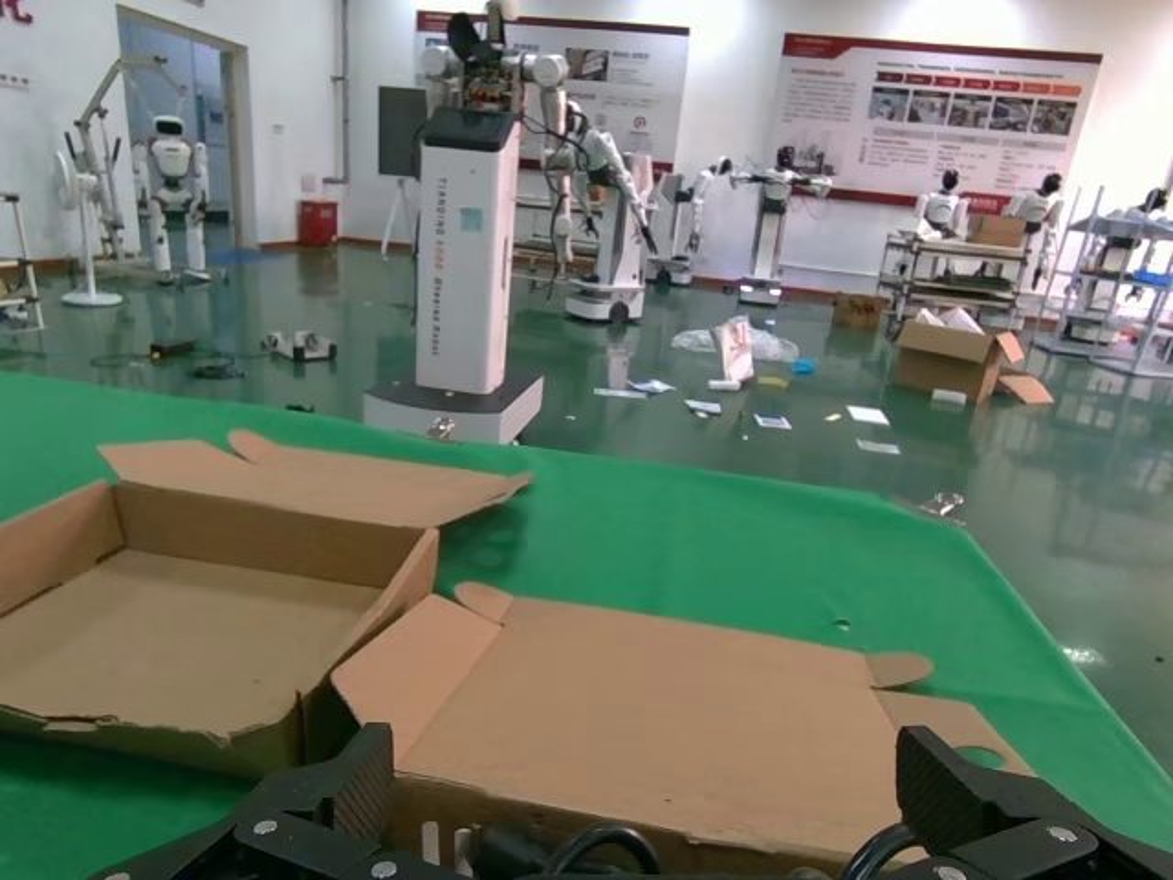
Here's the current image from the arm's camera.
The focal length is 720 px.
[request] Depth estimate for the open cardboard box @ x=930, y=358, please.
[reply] The open cardboard box @ x=930, y=358 has a depth from the camera of 184.2 inches.
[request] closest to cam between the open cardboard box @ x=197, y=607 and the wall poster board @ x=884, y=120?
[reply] In this photo, of the open cardboard box @ x=197, y=607 and the wall poster board @ x=884, y=120, the one closer to the camera is the open cardboard box.
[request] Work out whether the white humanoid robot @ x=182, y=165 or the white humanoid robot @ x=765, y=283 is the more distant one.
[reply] Seen from the camera, of the white humanoid robot @ x=182, y=165 and the white humanoid robot @ x=765, y=283 the further one is the white humanoid robot @ x=765, y=283.
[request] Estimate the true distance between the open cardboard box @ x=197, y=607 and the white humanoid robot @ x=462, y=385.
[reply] The white humanoid robot @ x=462, y=385 lies at a distance from the open cardboard box @ x=197, y=607 of about 88.6 inches.
